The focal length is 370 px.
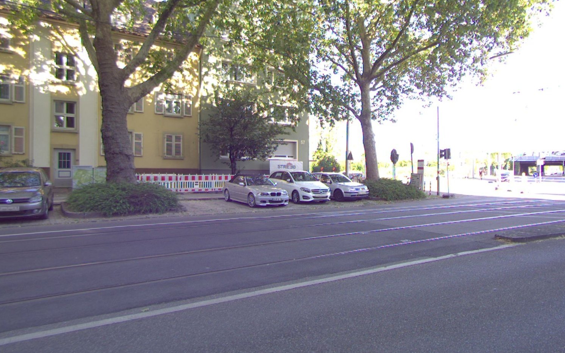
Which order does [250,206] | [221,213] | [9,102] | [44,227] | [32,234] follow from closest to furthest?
[32,234]
[44,227]
[221,213]
[250,206]
[9,102]

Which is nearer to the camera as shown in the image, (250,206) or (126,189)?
(126,189)

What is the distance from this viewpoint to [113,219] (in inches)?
442

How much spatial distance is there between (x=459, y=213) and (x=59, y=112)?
23388 mm

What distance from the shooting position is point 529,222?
29.7 feet

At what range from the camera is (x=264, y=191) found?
52.5 feet

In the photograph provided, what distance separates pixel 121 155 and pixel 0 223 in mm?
4490

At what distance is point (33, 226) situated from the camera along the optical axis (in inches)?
382

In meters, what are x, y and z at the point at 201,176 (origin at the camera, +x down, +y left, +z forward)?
(0.00, 4.74, 21.88)

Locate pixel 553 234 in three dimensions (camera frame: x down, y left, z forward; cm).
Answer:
(123, -600, 823)

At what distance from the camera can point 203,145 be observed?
2799cm

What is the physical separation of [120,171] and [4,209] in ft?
13.2

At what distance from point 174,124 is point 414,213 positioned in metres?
20.0

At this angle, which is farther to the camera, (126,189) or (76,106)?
(76,106)

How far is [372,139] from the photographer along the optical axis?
74.3 ft

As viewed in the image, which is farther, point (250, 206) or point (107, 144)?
point (250, 206)

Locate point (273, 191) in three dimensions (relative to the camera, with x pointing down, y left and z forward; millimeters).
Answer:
(603, 384, 16006)

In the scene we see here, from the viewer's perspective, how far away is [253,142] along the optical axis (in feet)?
83.9

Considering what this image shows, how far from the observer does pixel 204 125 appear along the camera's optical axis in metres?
28.0

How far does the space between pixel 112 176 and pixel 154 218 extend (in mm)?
4285

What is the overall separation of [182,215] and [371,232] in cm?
638

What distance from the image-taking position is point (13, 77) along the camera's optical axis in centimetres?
2215

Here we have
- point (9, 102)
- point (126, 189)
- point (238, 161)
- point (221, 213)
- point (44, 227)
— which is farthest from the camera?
point (238, 161)
